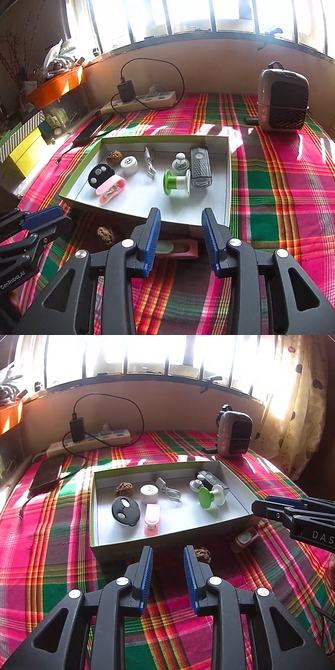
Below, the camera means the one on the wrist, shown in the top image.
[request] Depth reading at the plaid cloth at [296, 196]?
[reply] 16.3 cm.
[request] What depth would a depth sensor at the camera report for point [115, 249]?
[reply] 7.2 cm.
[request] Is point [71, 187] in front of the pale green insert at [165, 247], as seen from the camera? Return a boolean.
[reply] False
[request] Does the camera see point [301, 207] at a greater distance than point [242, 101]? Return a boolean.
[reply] False
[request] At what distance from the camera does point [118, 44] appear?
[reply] 44.9 cm.
